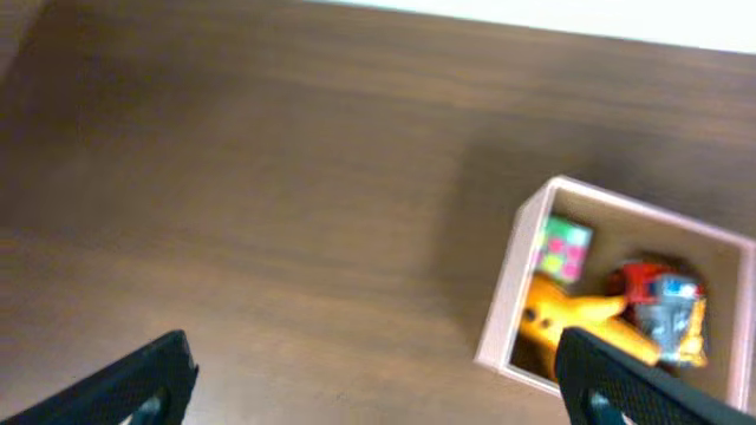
how much distance between gripper fingers and the white-walled square cardboard box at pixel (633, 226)
Use inches. Tell me briefly.
15.4 inches from the fingertips.
Along the direction of approach, how far does the multicoloured puzzle cube lie ahead of the tips (inches)? Tell me briefly.
Still 10.7 inches.
what sideways move puts the gripper in line with the multicoloured puzzle cube (inches)? Tell me briefly.
7.5 inches to the right or so.
